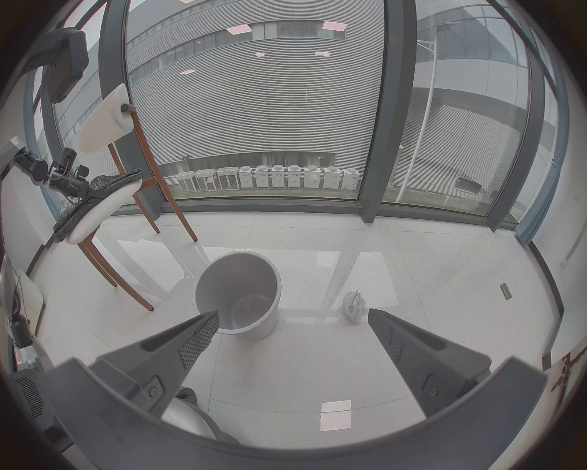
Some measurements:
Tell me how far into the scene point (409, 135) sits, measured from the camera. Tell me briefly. Relative to the camera, point (409, 135) sits at a depth of 64.3 cm.
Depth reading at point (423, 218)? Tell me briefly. The z-distance from the camera to point (423, 218) is 92.1 cm.
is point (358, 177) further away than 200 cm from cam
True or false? false
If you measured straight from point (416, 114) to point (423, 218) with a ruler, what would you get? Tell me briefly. Point (416, 114) and point (423, 218) are 68.5 cm apart.
